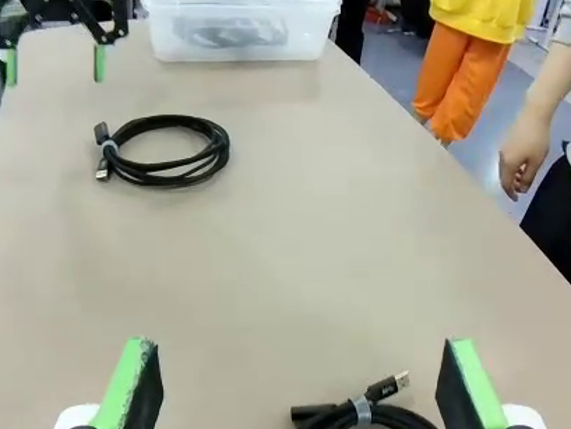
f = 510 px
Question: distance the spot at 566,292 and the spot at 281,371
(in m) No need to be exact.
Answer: Around 0.32 meters.

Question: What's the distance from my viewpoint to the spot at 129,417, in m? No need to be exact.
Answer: Around 0.10 meters.

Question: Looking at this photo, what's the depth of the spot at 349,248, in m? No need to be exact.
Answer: Around 0.50 meters.

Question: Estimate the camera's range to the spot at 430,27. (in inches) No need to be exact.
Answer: Around 144 inches.

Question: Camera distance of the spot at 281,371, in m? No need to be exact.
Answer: Around 0.38 meters.

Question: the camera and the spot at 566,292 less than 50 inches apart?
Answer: Yes.

